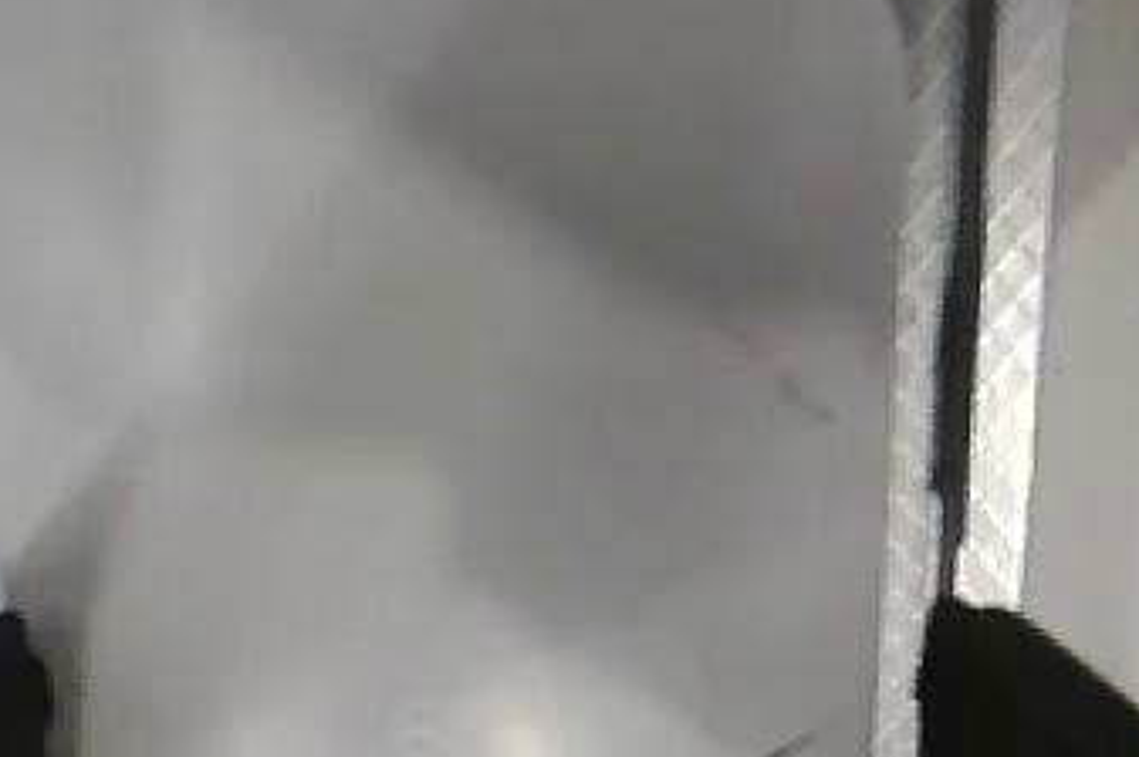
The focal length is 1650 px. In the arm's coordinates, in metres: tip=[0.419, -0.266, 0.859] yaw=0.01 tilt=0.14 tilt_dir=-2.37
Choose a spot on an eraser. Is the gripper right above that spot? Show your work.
Eraser: pixel (441, 532)
Where the gripper would land: (468, 718)
Error right in the picture ≈ -0.002 m
Error up in the picture ≈ 0.019 m
Picture right, in the arm's axes = (cos(yaw), sin(yaw)) = (cos(0.01), sin(0.01)) = (1.000, 0.010)
Picture up, in the arm's axes = (-sin(yaw), cos(yaw)) = (-0.010, 1.000)
Move = error right × picture right + error up × picture up = -0.002 × (1.000, 0.010) + 0.019 × (-0.010, 1.000) = (-0.002, 0.019) m
Goal = tip + move = (0.419, -0.266) + (-0.002, 0.019) = (0.417, -0.247) m
Length of the move = √((-0.002)² + 0.019²) = 0.019 m
Lined up (within 0.02 m)? 0.019 < 0.02, so yes
